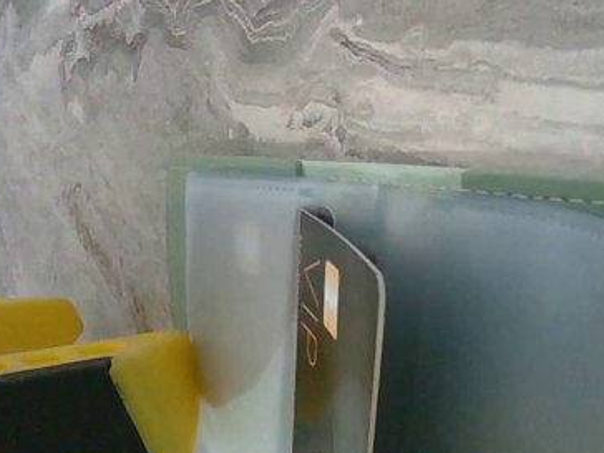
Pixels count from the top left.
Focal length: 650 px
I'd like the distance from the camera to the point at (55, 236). That's 31.0 centimeters.
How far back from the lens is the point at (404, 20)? It's 11.4 centimeters away.
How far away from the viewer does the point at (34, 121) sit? 34.5 centimeters, roughly.
